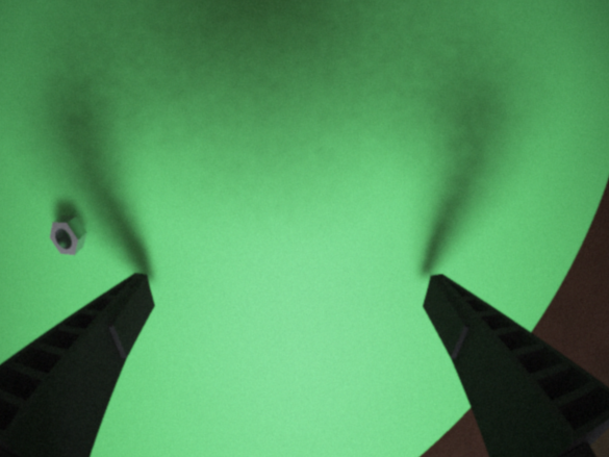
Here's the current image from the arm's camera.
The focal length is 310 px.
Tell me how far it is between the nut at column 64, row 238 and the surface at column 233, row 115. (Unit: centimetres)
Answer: ~8cm.
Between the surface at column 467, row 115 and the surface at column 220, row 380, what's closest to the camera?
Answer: The surface at column 467, row 115.
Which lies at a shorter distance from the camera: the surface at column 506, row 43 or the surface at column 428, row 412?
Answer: The surface at column 506, row 43.
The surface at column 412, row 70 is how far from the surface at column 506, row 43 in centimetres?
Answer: ~4cm.
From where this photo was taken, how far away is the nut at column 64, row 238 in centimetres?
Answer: ~9cm.
